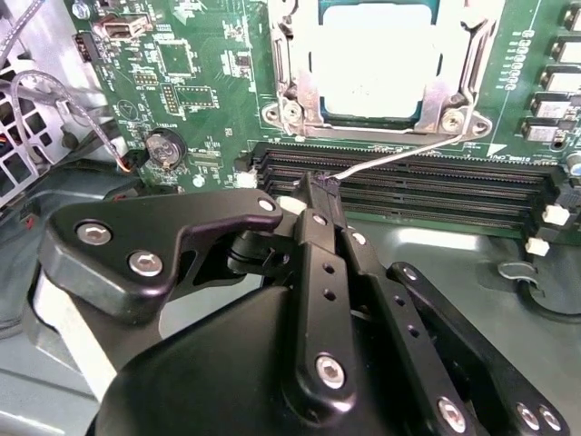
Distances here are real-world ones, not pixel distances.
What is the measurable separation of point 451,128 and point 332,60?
2.26 inches

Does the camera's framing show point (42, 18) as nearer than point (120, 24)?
No

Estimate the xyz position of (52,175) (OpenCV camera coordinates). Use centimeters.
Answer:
(-17.7, -3.0, 26.6)

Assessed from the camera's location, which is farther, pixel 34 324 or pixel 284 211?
pixel 284 211

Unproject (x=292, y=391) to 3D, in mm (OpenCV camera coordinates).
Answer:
(1, 30, 60)

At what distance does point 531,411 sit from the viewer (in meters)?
0.08

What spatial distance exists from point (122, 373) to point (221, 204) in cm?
5.6

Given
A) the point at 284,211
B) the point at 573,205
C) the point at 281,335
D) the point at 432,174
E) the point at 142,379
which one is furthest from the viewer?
the point at 432,174

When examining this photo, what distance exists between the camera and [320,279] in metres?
0.09

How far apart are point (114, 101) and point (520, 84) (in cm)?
19.6

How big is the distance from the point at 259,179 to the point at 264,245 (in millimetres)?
81

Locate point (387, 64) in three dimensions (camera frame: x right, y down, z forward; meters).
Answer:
(0.038, -0.059, 0.139)

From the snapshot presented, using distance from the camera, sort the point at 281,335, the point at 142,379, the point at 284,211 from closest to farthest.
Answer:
the point at 142,379 < the point at 281,335 < the point at 284,211

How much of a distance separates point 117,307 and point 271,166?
0.13m

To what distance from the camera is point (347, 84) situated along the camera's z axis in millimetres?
148

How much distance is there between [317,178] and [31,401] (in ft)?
0.49

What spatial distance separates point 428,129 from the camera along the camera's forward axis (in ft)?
0.50

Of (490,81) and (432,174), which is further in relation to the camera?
(432,174)

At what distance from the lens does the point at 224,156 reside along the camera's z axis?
0.20 meters

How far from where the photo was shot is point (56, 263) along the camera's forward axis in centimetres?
6.6

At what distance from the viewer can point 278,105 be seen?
167 millimetres

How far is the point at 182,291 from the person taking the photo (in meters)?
0.10

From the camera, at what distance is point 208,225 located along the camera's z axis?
0.304 feet
